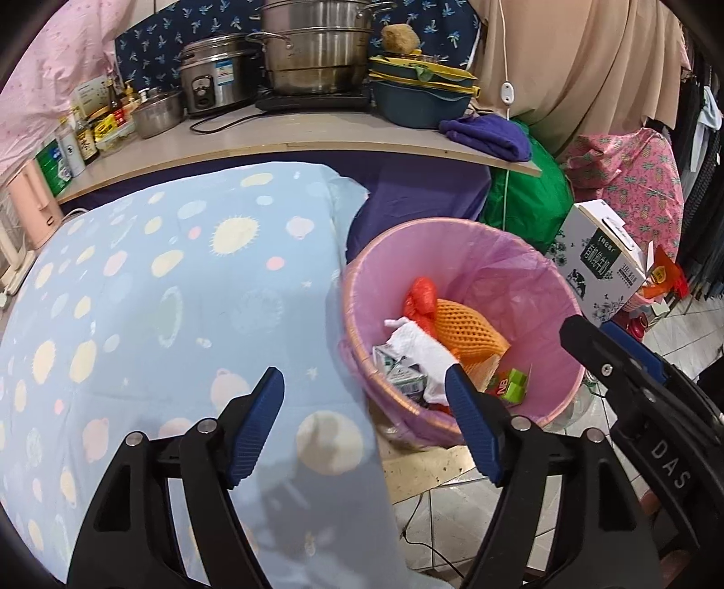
camera to the cloth-covered table at (172, 290) distance pls
=> 25.1 cm
Estimate how far the point at (427, 365) lies from the cloth-covered table at (172, 290) in the physical scene.
=> 27.1 cm
distance from camera to the point at (268, 103)?
=> 52.8 cm
Could you estimate how far the point at (406, 271) is from the camera?
=> 31.8 cm
Checking: how far is the point at (257, 513) from my camera right now?
=> 13.9 cm
Between the point at (534, 345) and the point at (600, 272), which is at greater depth?
=> The point at (600, 272)
